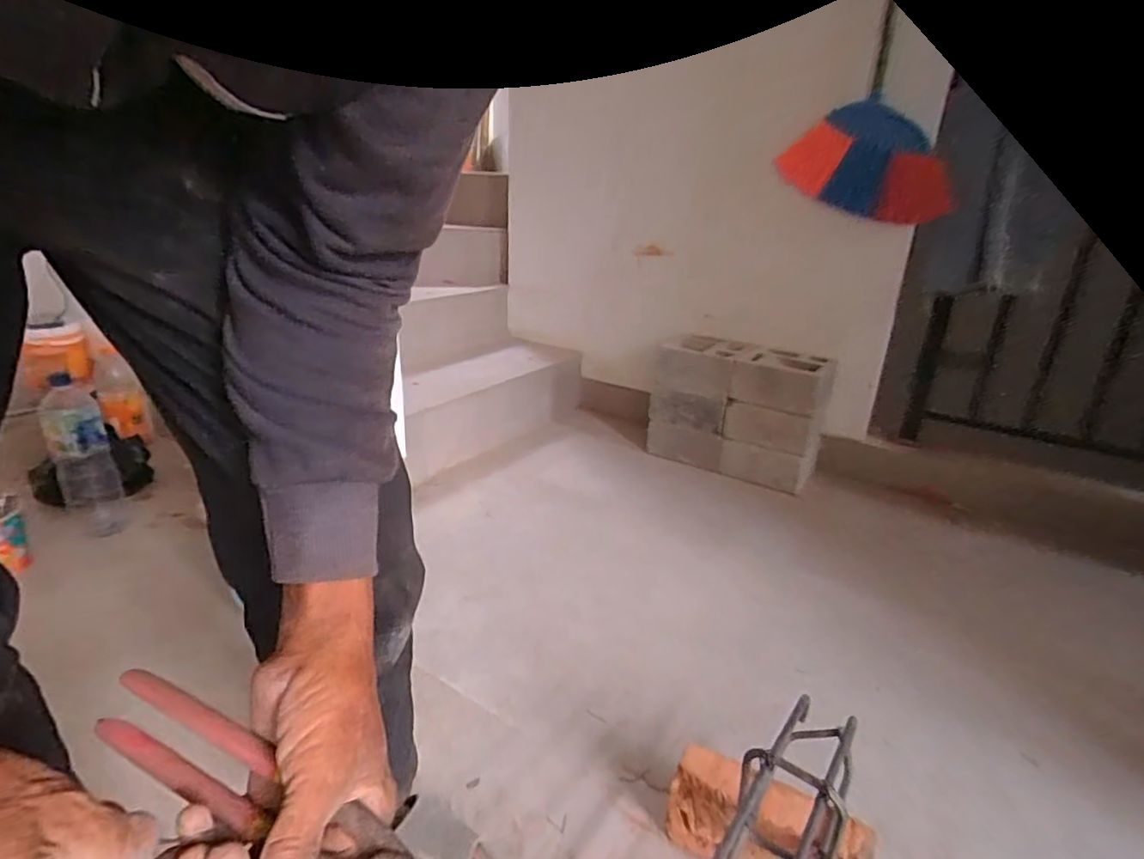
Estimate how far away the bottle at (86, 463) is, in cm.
104.4
